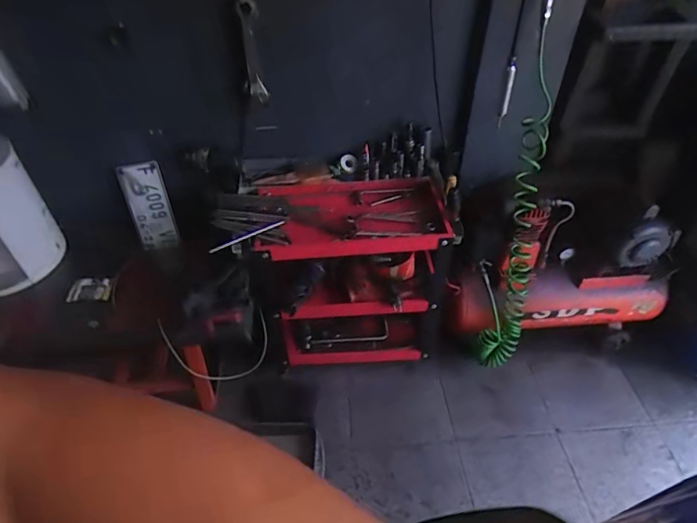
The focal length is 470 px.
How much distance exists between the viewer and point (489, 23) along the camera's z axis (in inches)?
43.10

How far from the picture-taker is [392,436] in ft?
4.589

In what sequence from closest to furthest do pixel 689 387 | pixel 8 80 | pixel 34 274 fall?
pixel 8 80 → pixel 34 274 → pixel 689 387

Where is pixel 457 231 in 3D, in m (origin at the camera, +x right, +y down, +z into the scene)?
(0.276, -0.076, 1.189)

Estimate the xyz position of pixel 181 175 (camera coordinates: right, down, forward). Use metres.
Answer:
(-0.472, -0.242, 1.328)

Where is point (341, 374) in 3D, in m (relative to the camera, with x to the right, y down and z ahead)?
(-0.023, 0.351, 1.461)

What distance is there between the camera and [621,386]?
1425 millimetres

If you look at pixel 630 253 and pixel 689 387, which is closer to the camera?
pixel 630 253

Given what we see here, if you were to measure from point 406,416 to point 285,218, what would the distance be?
0.695 meters

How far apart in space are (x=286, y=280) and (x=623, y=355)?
1.082 m

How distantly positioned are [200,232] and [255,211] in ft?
0.818

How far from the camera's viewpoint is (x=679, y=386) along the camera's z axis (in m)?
1.410

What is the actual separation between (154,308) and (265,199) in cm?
41.5

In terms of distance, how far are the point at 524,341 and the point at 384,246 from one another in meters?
0.626

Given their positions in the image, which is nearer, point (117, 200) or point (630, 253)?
point (630, 253)

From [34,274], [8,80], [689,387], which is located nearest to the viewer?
[8,80]

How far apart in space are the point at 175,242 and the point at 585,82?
1245 mm

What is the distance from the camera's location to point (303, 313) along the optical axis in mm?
1289

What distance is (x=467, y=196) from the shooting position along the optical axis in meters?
1.251

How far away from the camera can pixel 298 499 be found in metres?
0.202

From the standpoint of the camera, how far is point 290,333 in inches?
59.06

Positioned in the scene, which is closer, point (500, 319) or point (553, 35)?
point (553, 35)

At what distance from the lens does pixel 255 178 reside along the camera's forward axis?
1.360 m
